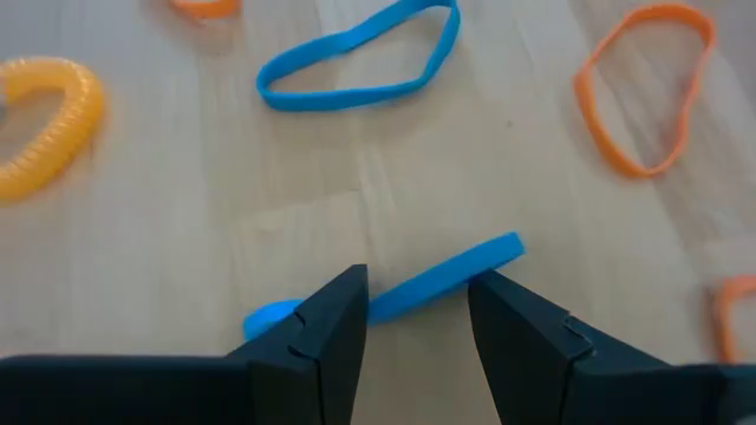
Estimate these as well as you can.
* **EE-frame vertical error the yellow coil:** 5.7 centimetres up.
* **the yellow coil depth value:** 12.8 centimetres.
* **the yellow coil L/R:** Left.
